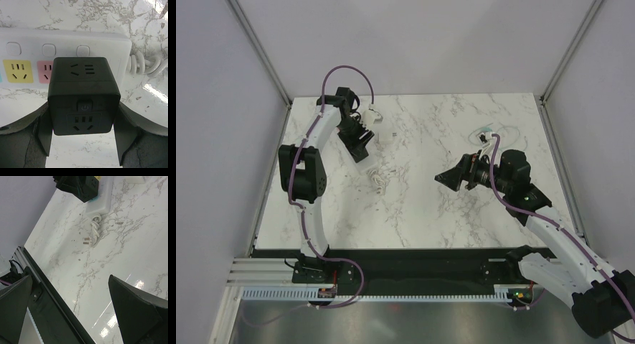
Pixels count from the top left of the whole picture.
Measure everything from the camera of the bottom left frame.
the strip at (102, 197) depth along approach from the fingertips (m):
0.36
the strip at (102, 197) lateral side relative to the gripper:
right
